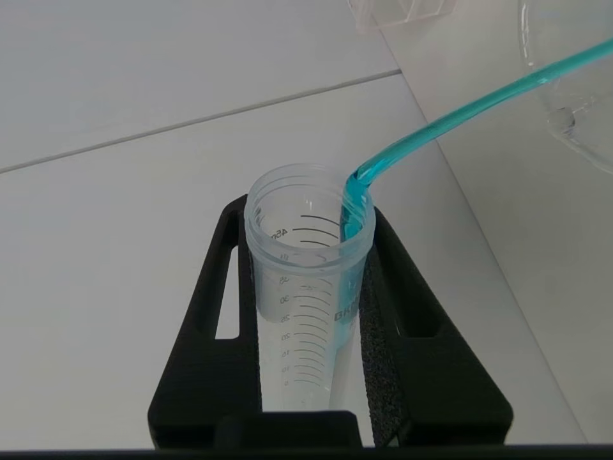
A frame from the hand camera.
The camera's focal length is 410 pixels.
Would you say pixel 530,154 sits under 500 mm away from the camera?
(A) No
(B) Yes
B
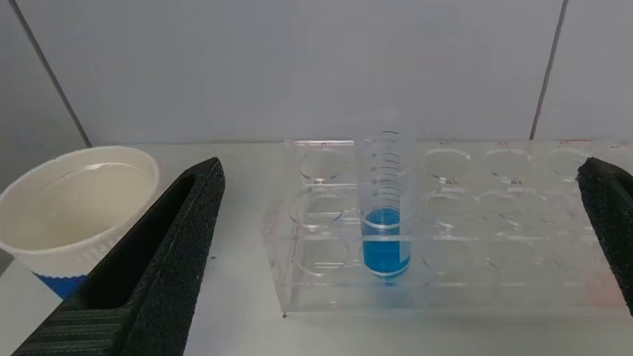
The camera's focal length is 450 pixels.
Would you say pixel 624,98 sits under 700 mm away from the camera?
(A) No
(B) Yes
B
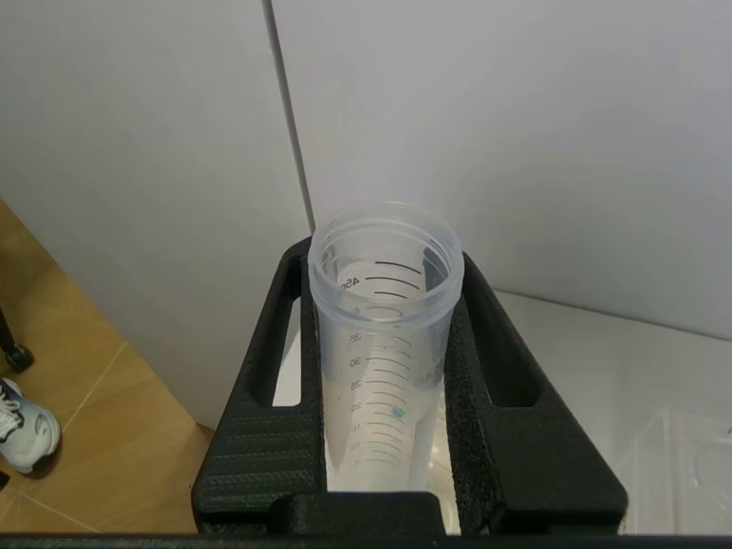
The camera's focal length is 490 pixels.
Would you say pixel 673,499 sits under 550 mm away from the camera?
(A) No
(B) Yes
B
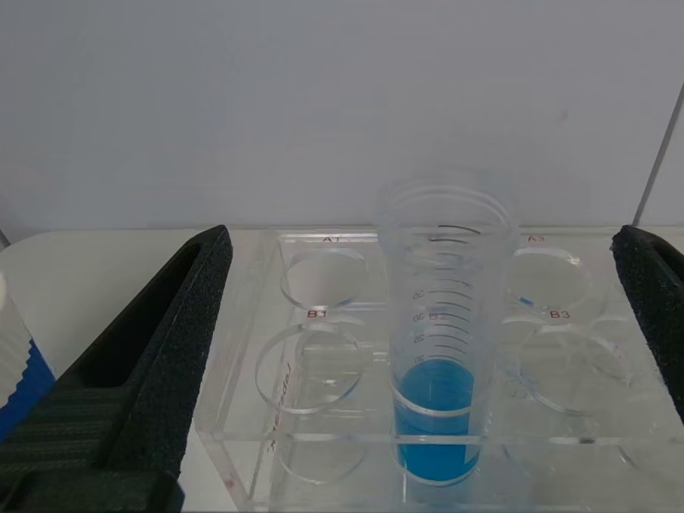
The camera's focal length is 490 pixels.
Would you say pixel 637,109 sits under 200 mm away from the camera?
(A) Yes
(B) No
B
